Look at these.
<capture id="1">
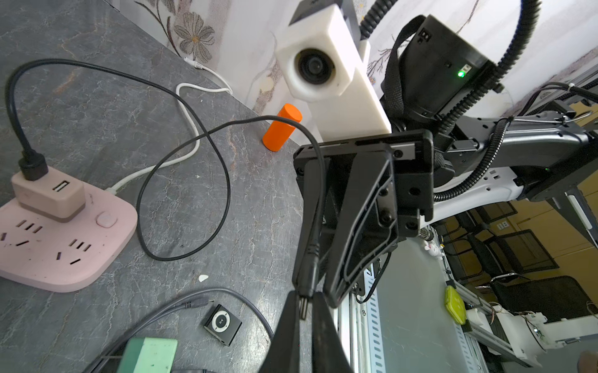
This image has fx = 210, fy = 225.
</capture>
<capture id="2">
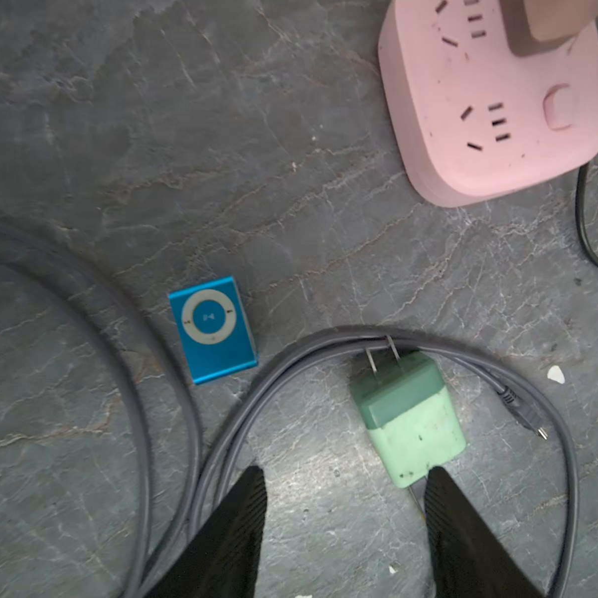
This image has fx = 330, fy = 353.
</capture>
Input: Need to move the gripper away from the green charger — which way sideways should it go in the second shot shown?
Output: left
